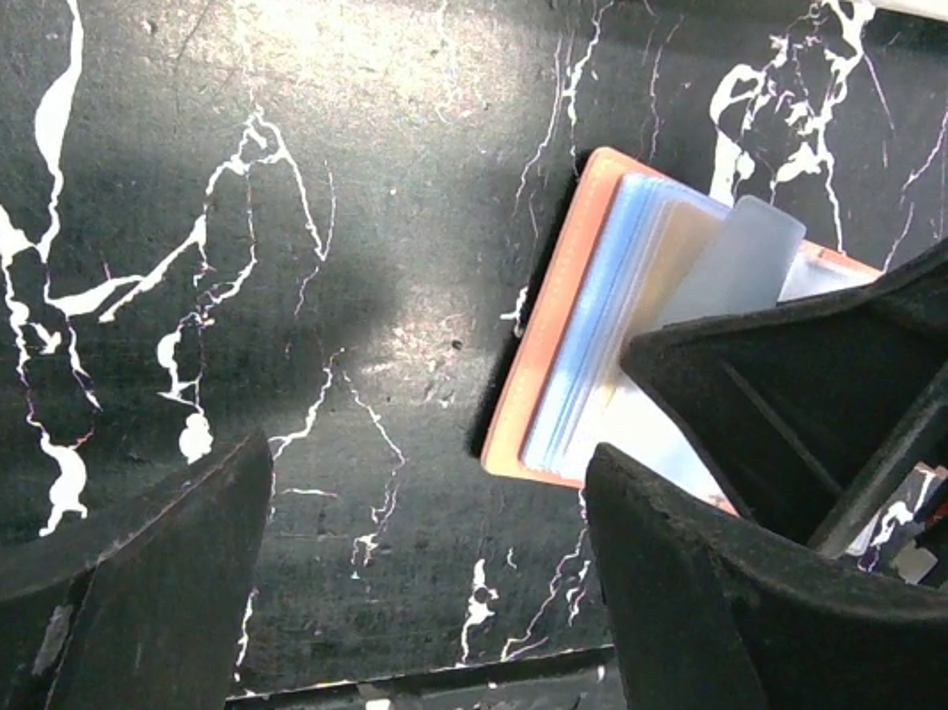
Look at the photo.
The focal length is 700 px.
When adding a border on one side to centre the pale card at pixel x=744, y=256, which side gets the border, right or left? Right.
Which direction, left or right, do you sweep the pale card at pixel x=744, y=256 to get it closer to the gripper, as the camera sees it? Left.
